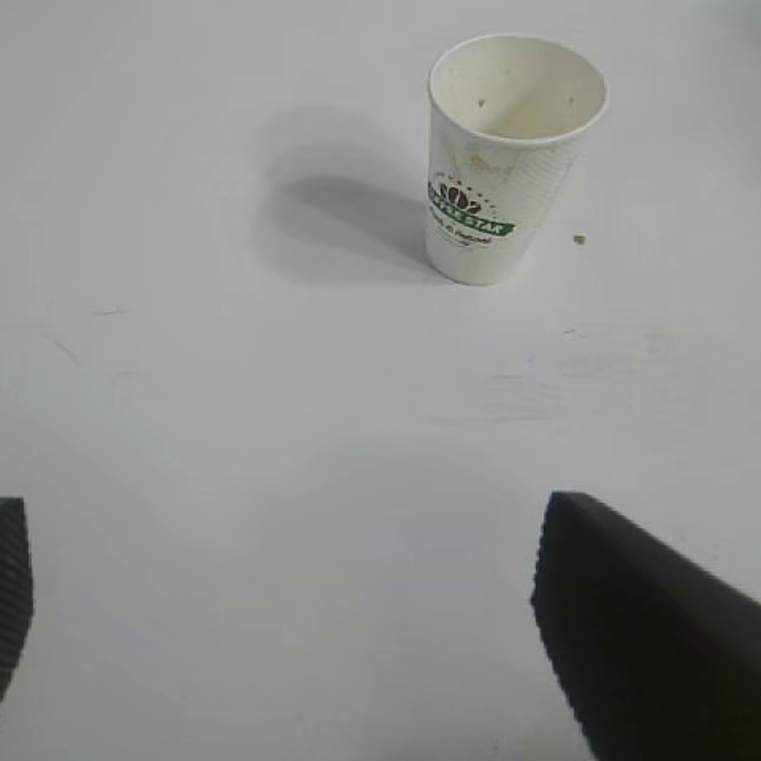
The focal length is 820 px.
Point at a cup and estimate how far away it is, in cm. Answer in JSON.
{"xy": [516, 102], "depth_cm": 43.7}
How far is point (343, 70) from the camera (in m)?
0.605
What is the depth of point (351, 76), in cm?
60.1
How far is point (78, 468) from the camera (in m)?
0.420
